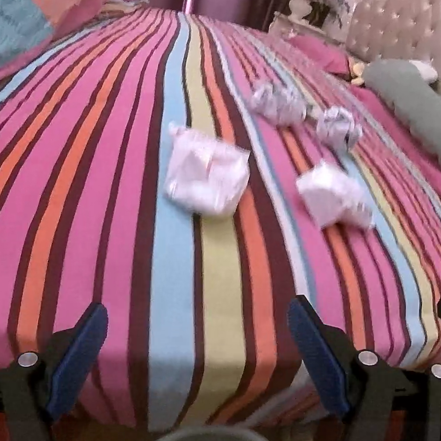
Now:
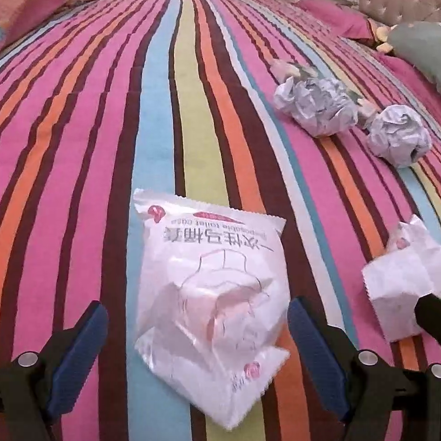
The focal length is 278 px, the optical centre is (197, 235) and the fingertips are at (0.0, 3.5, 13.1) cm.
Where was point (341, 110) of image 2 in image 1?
[293, 107]
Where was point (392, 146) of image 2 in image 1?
[330, 134]
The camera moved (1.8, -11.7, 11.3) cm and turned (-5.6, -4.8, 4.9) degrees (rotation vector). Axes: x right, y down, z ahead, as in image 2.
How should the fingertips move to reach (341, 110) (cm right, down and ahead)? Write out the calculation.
Same point in image 1: (293, 107)
Lens distortion: too large to triangulate
Estimated depth ≈ 21.5 cm
Right of the camera ≈ 13.5 cm
Down from the camera ≈ -11.6 cm
From the fingertips = (right, down, depth) - fingertips = (13.5, -11.6, 21.5) - (0.0, 3.5, 13.1) = (13.5, -15.1, 8.4) cm
Between the fingers? no
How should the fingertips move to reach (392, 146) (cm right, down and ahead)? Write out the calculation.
Same point in image 1: (330, 134)
Lens distortion: too large to triangulate
Estimated depth ≈ 22.2 cm
Right of the camera ≈ 20.1 cm
Down from the camera ≈ -9.1 cm
From the fingertips = (right, down, depth) - fingertips = (20.1, -9.1, 22.2) - (0.0, 3.5, 13.1) = (20.1, -12.6, 9.1) cm
Between the fingers? no
